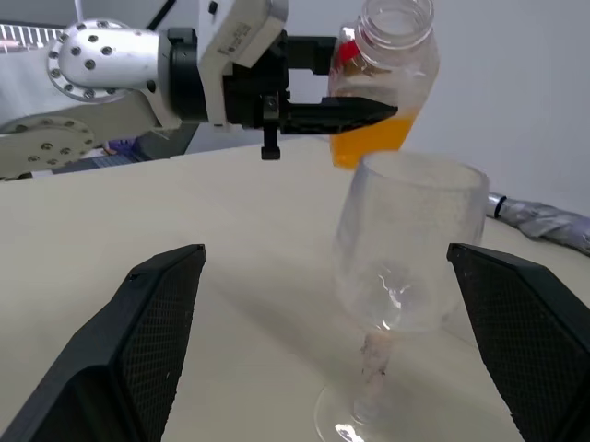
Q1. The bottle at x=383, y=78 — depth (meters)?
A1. Roughly 0.199 meters

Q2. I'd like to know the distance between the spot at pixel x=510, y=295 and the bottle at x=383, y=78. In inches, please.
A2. Roughly 6.1 inches

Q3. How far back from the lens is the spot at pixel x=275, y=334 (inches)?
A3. Roughly 12.0 inches

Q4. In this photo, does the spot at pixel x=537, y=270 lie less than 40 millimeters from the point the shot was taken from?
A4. Nope

